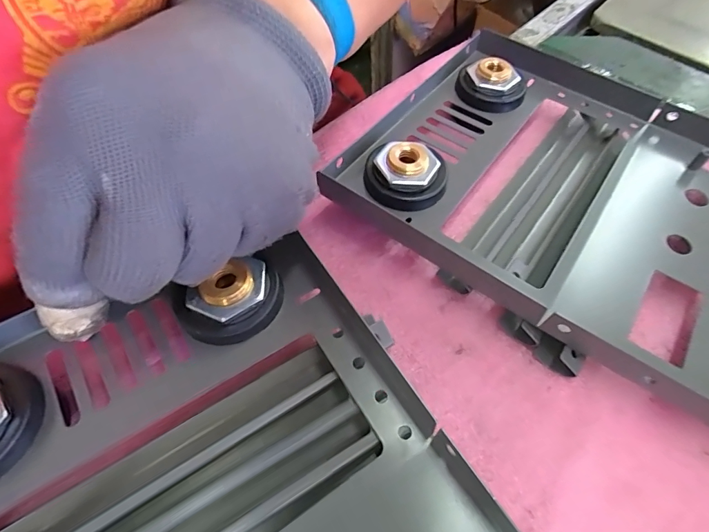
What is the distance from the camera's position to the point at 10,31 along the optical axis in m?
0.123

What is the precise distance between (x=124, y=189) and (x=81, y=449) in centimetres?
9.3

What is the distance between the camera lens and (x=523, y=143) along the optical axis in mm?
225

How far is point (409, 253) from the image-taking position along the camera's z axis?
18.6cm

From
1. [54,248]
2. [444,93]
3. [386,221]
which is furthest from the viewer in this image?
[444,93]

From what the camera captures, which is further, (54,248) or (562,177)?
(562,177)

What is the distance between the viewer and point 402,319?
0.568 ft

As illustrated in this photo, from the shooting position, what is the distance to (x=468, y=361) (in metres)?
0.160

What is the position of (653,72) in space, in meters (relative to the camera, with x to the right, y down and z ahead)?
(0.209, -0.135, 0.271)

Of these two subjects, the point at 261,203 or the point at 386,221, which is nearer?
the point at 261,203

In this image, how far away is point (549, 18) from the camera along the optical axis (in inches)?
12.53

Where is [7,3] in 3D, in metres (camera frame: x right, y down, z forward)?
(-0.094, -0.072, 0.120)

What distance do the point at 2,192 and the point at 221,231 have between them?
0.074 metres

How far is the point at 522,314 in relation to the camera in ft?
0.500

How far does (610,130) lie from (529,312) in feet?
0.483

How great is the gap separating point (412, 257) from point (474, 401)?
6.7 cm

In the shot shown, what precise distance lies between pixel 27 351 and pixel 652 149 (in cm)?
29.5

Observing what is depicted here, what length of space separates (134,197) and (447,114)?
0.165 metres

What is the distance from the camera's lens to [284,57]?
0.152m

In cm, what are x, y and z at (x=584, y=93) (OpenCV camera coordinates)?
(13.1, -9.8, 22.4)

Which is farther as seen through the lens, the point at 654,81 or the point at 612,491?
the point at 654,81

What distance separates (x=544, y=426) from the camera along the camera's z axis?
14.6 centimetres

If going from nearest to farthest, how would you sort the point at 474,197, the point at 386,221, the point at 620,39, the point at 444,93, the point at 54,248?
1. the point at 54,248
2. the point at 386,221
3. the point at 474,197
4. the point at 444,93
5. the point at 620,39
